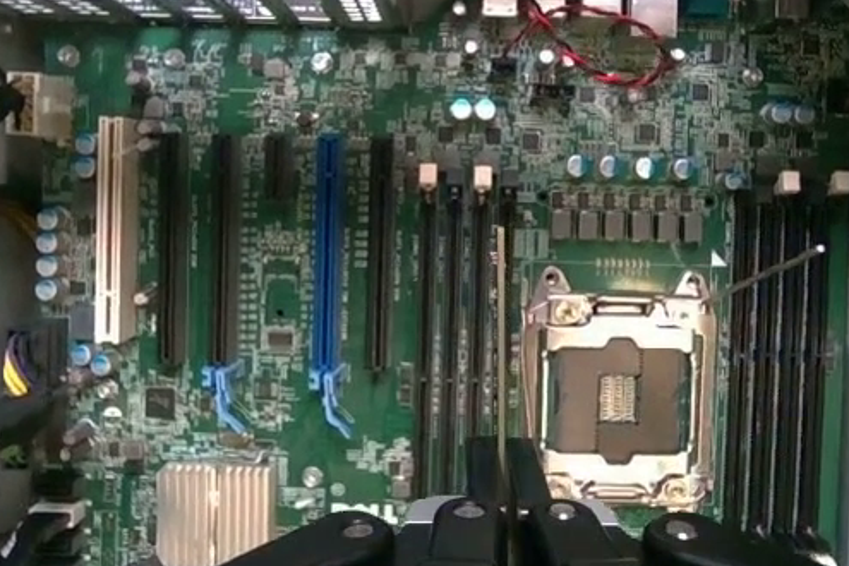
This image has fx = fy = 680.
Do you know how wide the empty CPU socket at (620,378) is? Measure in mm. Probably around 74mm.
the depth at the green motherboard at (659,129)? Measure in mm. Maybe 269mm.
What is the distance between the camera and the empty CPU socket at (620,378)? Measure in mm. The empty CPU socket at (620,378) sits about 269mm away.
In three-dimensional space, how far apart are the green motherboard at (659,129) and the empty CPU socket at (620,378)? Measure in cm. That's roughly 10.0cm.
